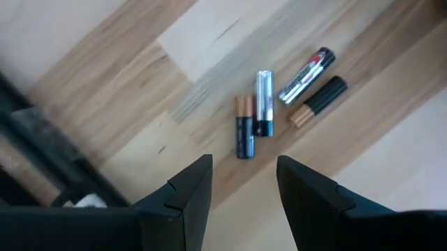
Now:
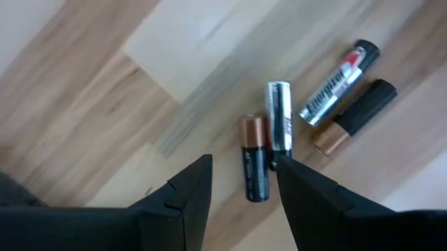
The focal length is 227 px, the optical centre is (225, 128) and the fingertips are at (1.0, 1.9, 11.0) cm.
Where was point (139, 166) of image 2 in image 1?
[156, 129]
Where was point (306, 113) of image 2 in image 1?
[284, 95]
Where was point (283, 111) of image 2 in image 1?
[267, 91]
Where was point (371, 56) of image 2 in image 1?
[329, 58]
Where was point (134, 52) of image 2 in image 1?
[165, 43]
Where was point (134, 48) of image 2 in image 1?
[166, 39]
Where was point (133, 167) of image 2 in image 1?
[152, 129]
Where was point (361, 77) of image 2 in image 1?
[322, 72]
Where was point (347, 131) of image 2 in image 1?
[313, 111]
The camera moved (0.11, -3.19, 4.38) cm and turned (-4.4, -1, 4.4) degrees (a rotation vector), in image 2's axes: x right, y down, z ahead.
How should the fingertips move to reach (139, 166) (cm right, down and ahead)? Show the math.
Same point in image 1: (156, 129)
Lens distortion: small
Corrected for the turn = (156, 129) rotated by (4.4, 1, -4.4) degrees = (160, 117)
Shift in y = 117 - 166 = -49 px
Pixels from centre = 117 - 128 = -11 px
Depth = (focal length * move down - pixels from centre * move ahead) / shift = (227 * (-3.19) - (-11) * 4.38) / (-49) = (-724.13 - (-48.18)) / (-49) = -675.95 / (-49) = 13.8 cm
Right of the camera = (x - centre x) * depth / focal length = (139 - 225) * 13.8 / 227 = -5.2 cm
Down from the camera = (y - centre y) * depth / focal length = (166 - 128) * 13.8 / 227 = 2.3 cm
Offset = (right, down, depth) - fingertips = (-5.2, 2.3, 13.8) - (1.0, 1.9, 11.0) = (-6.2, 0.4, 2.8) cm
Between the fingers? no
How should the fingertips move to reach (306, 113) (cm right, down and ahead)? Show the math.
Same point in image 1: (284, 95)
Lens distortion: small
Corrected for the turn = (284, 95) rotated by (4.4, 1, -4.4) degrees = (286, 72)
Shift in y = 72 - 113 = -41 px
Pixels from centre = 72 - 128 = -56 px
Depth = (focal length * move down - pixels from centre * move ahead) / shift = (227 * (-3.19) - (-56) * 4.38) / (-41) = (-724.13 - (-245.28)) / (-41) = -478.85 / (-41) = 11.7 cm
Right of the camera = (x - centre x) * depth / focal length = (306 - 225) * 11.7 / 227 = 4.2 cm
Down from the camera = (y - centre y) * depth / focal length = (113 - 128) * 11.7 / 227 = -0.8 cm
Offset = (right, down, depth) - fingertips = (4.2, -0.8, 11.7) - (1.0, 1.9, 11.0) = (3.2, -2.7, 0.7) cm
Between the fingers? no
